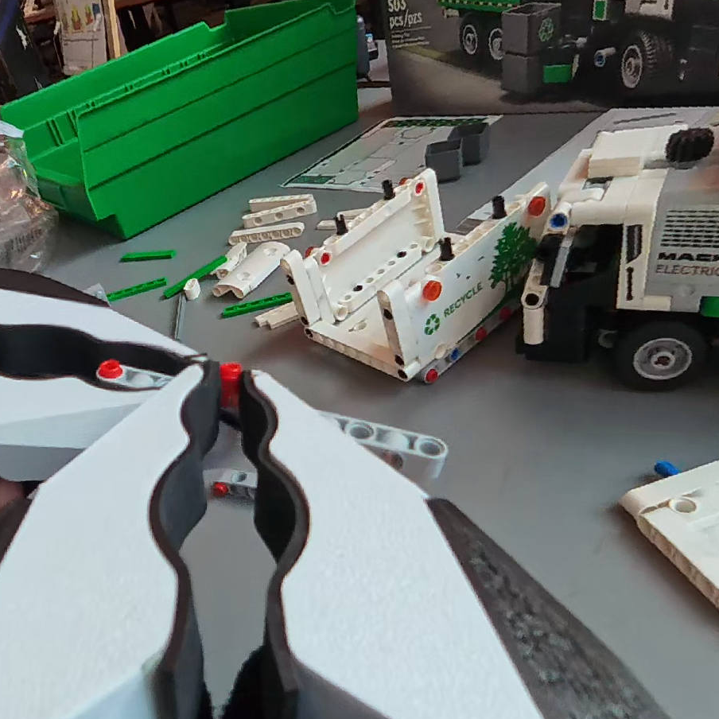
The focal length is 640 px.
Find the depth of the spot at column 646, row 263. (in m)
Around 0.243 meters.

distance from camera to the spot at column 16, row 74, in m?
1.281 meters from the camera.

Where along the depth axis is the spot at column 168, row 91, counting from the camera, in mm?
The camera is 501 millimeters from the spot at column 168, row 91.

